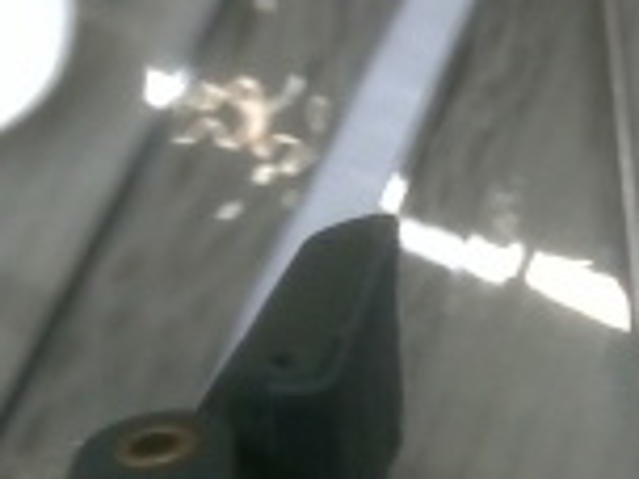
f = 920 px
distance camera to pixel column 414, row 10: 23.9 centimeters
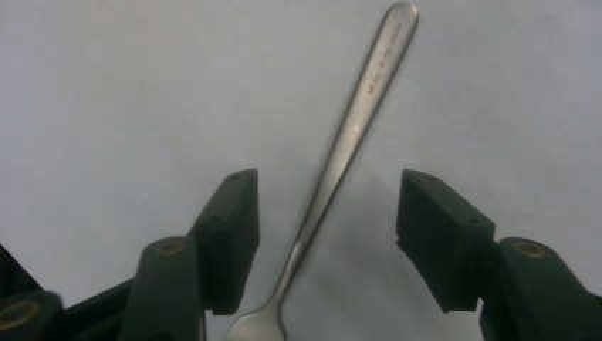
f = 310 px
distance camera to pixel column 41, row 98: 12.7 centimeters
